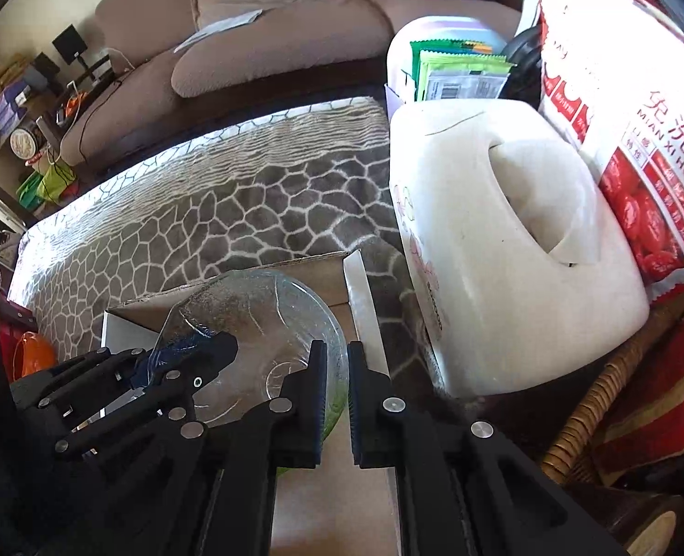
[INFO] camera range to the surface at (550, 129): 12.4 cm
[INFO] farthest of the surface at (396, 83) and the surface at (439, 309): the surface at (396, 83)
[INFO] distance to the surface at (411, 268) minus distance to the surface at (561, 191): 7.3 cm
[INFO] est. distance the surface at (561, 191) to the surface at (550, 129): 6.2 cm
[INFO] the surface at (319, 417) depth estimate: 7.7 cm
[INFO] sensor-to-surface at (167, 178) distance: 29.4 cm
